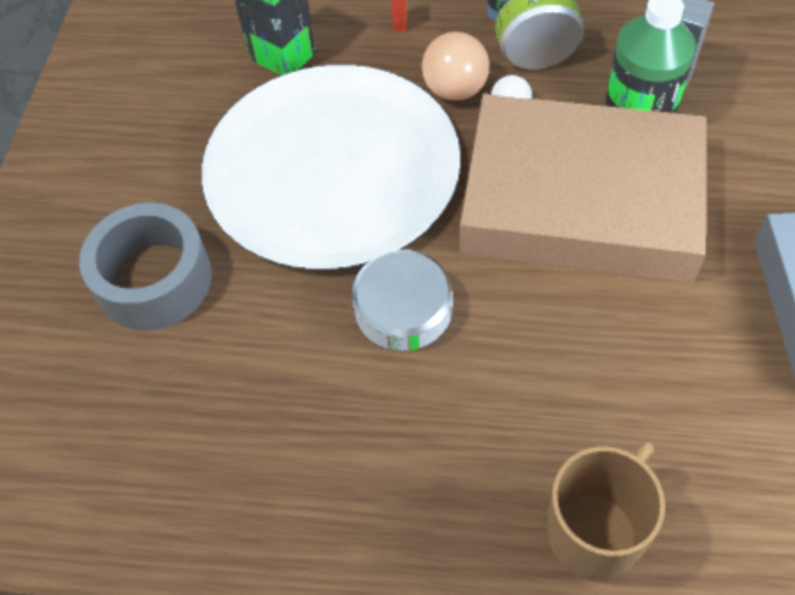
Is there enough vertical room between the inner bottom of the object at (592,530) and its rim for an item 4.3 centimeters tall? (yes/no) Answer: yes
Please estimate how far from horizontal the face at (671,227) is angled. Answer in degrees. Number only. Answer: 0
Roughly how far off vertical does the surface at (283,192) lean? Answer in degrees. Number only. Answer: 90
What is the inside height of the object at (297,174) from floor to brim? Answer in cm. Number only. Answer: 1.4
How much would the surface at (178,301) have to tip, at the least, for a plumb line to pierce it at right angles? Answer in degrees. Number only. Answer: 90
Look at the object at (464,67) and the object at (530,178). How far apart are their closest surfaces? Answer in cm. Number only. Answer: 2.2
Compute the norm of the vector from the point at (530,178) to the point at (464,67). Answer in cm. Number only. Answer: 14.1
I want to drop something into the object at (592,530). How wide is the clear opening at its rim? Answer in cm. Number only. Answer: 6.9
